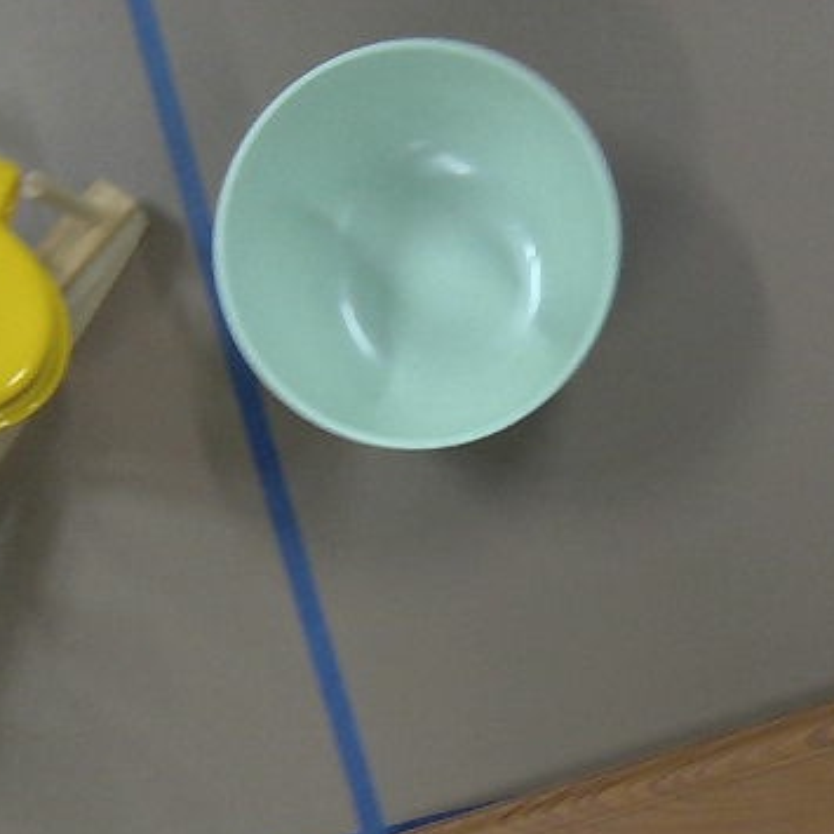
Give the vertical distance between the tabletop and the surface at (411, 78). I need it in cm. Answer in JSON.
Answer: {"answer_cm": 4.1}
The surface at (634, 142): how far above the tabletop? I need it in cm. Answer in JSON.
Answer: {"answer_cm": 0.0}
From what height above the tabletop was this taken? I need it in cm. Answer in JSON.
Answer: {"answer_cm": 39.3}
